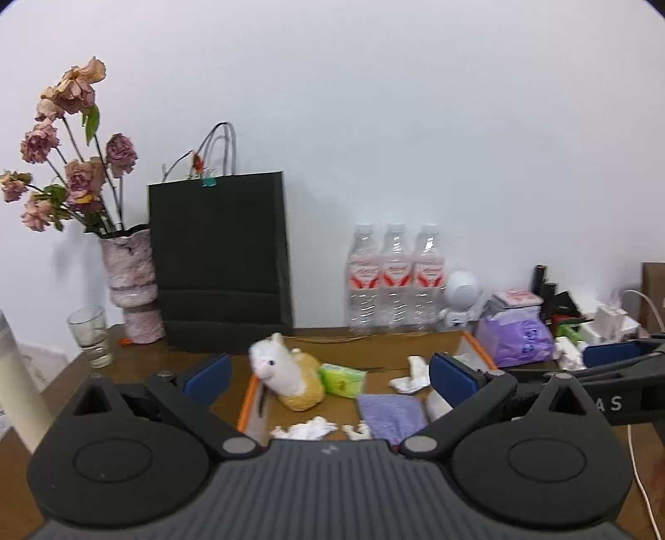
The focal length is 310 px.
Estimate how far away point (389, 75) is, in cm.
49.0
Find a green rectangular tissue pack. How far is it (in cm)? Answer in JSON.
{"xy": [343, 381], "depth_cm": 41.8}
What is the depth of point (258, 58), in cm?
47.9
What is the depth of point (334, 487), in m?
0.047
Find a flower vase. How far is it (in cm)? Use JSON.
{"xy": [125, 250], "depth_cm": 48.9}
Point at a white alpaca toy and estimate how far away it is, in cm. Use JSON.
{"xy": [289, 374], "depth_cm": 37.6}
